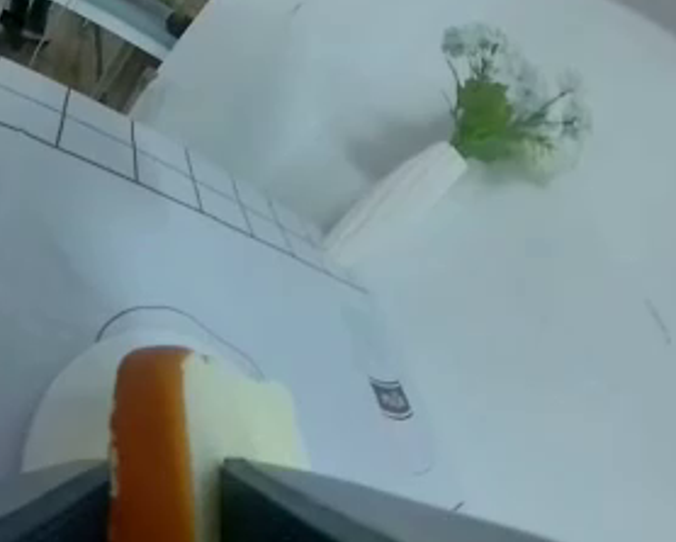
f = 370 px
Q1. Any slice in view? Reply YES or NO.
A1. YES

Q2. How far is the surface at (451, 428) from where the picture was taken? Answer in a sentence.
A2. Measured from the camera, the surface at (451, 428) is 17.5 inches away.

